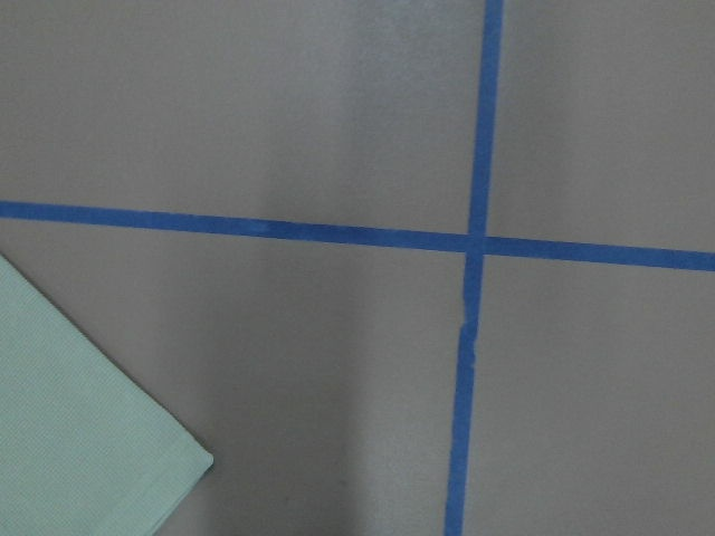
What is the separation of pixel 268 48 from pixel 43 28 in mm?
134

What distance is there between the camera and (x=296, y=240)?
11.47 inches

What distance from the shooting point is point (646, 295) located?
0.919ft

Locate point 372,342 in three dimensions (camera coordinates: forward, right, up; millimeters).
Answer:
(289, 8, -43)

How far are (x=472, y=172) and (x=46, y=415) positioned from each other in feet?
0.92

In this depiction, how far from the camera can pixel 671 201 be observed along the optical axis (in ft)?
0.91

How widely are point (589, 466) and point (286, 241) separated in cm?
20.8

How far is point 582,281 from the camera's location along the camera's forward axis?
282mm

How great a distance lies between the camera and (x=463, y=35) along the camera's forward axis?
0.28 metres

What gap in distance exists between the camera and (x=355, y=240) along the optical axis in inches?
11.39

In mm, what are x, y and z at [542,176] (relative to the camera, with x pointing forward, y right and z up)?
(283, 100, 49)

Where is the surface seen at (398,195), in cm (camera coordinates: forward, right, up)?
(28.8, 2.2, 3.9)

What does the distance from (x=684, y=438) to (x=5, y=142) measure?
16.50 inches

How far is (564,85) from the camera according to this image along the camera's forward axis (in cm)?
28.2

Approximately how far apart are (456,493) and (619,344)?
0.12m

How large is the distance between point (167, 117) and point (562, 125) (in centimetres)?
22.1

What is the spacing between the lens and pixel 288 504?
293 millimetres

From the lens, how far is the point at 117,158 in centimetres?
29.7

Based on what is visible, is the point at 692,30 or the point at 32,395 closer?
the point at 692,30
